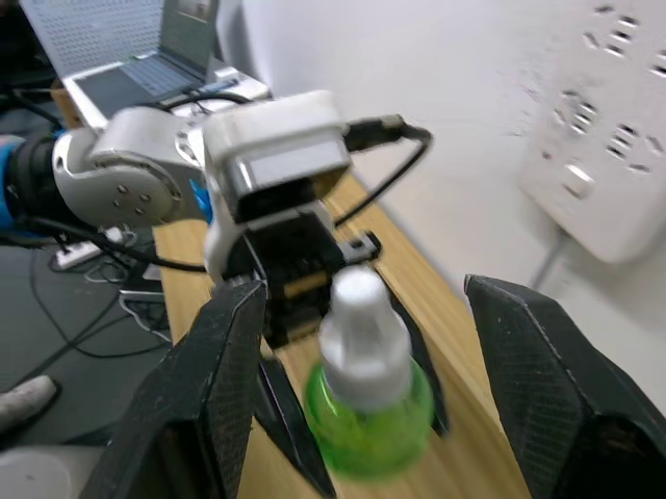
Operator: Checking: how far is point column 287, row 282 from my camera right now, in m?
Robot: 0.163
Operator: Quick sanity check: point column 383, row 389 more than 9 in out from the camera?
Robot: no
